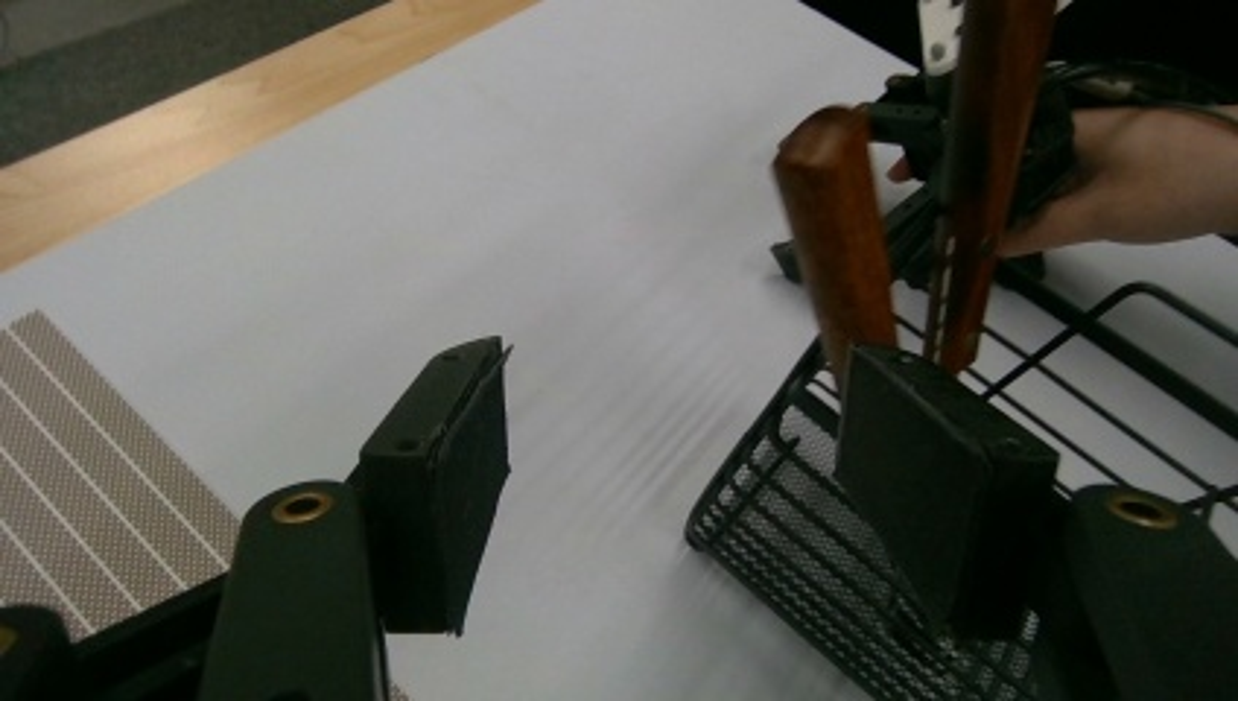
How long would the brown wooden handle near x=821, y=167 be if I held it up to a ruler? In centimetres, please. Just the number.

3.7

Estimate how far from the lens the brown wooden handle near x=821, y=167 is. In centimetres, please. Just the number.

9.3

